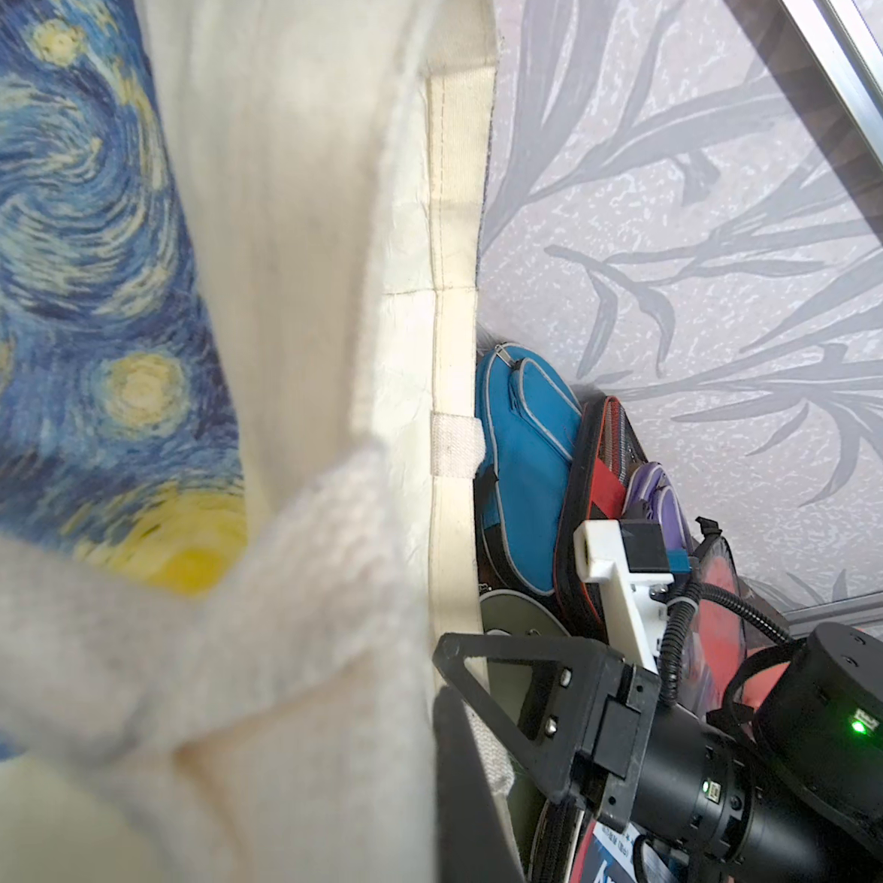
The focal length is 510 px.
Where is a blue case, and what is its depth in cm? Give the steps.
Location: (526, 399)
Edge pixels: (527, 593), (529, 350)
Span in the image = sqrt((529 - 527)**2 + (593 - 350)**2) = 243 px
Actual span ~ 24.8 cm
Depth = focal length * actual span / span in the image = 510 * 24.8 / 243 = 52.0 cm
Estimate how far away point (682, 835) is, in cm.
22.7
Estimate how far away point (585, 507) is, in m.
0.49
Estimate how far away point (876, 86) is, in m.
0.36
